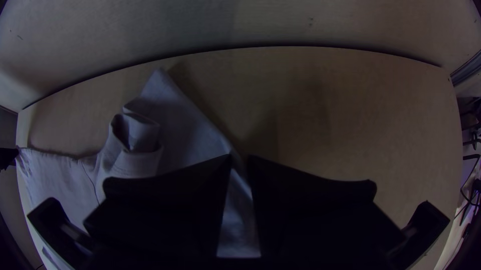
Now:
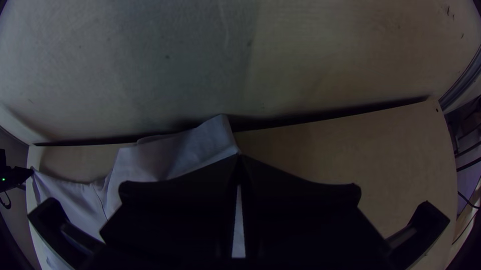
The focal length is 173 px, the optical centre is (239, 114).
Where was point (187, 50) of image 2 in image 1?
out of view
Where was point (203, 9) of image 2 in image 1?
out of view
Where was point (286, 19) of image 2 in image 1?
out of view
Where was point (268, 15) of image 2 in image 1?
out of view
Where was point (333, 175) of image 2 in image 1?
[385, 102]
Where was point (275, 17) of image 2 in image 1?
out of view
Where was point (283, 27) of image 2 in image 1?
out of view
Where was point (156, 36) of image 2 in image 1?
out of view
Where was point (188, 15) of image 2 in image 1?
out of view
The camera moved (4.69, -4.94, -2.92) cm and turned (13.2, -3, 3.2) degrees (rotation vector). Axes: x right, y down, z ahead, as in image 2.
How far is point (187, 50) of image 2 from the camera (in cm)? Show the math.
In image 1: out of view, so can't triangulate
Depth by eye: about 9.6 cm
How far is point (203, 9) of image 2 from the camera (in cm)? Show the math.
In image 1: out of view, so can't triangulate
Depth by eye: about 7.3 cm
